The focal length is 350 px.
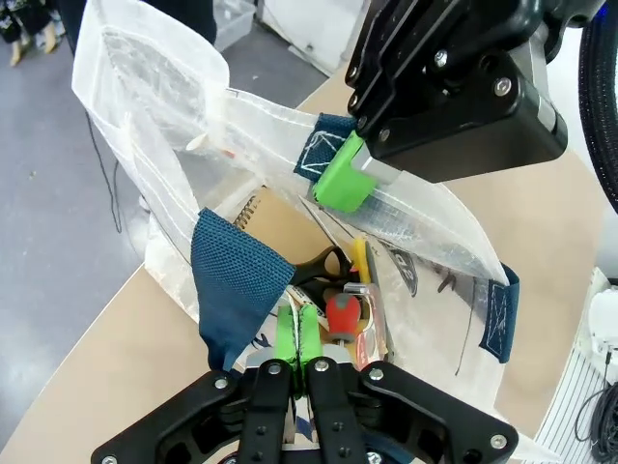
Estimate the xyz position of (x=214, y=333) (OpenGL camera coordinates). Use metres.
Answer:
(-0.039, -0.041, -0.140)

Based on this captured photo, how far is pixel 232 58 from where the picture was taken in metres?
1.66

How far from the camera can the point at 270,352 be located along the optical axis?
121 mm

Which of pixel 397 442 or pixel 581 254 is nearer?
pixel 397 442

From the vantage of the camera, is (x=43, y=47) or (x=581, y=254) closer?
(x=581, y=254)

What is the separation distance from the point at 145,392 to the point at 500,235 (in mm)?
529

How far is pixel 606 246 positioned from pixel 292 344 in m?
1.48

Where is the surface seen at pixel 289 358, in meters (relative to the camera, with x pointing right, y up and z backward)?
(-0.007, -0.043, -0.118)

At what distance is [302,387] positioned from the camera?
0.375ft

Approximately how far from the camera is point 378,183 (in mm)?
150

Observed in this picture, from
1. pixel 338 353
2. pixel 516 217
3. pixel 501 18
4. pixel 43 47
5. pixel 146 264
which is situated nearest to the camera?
pixel 501 18

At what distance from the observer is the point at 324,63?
168.3 centimetres

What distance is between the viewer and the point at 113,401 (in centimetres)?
32.0

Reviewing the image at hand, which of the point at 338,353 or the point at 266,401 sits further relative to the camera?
the point at 338,353

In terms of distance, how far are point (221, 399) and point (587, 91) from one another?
0.19 metres

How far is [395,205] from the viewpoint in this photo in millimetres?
166

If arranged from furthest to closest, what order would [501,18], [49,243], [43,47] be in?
[43,47]
[49,243]
[501,18]

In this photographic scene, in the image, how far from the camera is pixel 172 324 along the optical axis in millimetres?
362

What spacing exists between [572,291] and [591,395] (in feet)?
1.26

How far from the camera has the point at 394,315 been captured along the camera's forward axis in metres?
0.39

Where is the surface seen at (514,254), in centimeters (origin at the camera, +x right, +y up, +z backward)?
(31.9, -2.8, -47.6)

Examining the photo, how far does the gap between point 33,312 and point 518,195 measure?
1617mm

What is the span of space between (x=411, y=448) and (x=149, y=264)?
35.8 cm
